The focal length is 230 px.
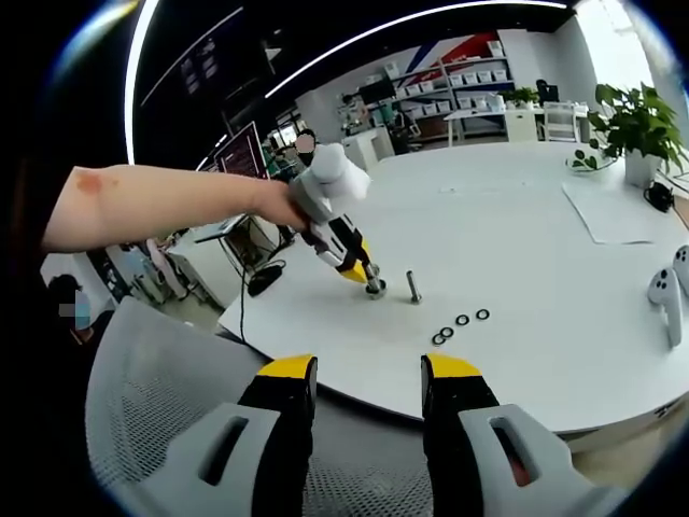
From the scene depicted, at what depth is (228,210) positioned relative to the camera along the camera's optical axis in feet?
0.80

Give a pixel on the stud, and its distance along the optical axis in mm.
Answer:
(413, 288), 326 mm

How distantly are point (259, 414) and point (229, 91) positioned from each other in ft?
17.38

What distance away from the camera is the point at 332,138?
15.732 feet

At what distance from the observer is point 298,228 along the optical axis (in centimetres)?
28.0

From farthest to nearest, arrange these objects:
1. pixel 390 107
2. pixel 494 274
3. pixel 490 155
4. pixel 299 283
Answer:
pixel 390 107, pixel 490 155, pixel 299 283, pixel 494 274

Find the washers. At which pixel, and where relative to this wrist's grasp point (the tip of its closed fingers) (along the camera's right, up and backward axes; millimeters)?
(460, 320), offset (131, -31, -157)

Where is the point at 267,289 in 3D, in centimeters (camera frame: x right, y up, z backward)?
(-23.0, -8.0, -54.9)

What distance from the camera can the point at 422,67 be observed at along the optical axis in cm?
366.4

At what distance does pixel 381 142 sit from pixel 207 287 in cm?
351.9

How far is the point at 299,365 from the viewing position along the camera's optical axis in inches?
3.80

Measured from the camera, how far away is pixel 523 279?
0.28 metres

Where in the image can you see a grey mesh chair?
[162,367]

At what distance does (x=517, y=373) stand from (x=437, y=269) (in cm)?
22.8

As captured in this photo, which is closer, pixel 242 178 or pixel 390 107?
pixel 242 178

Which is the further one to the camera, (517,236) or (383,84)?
(383,84)

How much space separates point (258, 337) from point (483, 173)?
79.0 centimetres

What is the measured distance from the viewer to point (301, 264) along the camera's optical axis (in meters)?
0.58

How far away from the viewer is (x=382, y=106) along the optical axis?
331.5 cm

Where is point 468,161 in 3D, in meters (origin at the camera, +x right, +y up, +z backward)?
(0.447, 0.388, -0.774)
